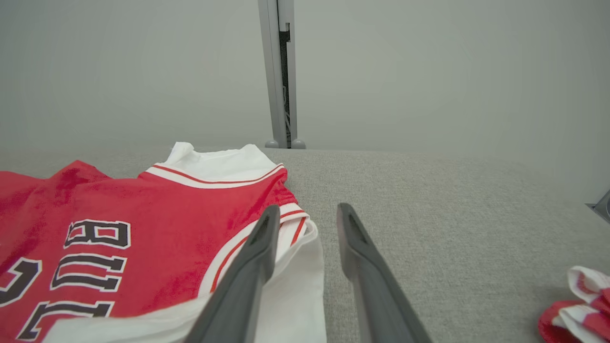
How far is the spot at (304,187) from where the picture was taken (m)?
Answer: 0.26 meters
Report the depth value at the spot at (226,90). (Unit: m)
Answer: 0.56 meters
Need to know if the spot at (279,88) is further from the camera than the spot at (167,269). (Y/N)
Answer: Y
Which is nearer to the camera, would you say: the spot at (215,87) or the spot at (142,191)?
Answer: The spot at (142,191)
